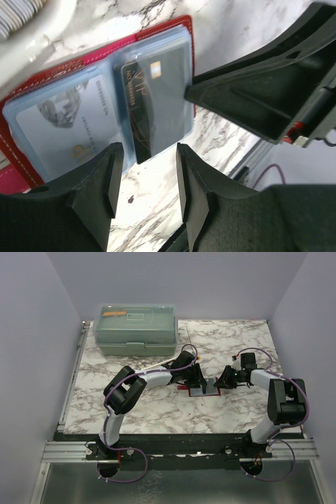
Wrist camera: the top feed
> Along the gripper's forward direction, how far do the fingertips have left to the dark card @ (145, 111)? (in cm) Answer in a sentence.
To be level with the dark card @ (145, 111), the gripper must still advance 2.4 centimetres.
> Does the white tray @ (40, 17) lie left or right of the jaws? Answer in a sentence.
To grasp the white tray @ (40, 17), the jaws have to slide left.
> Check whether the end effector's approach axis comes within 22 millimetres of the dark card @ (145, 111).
Yes
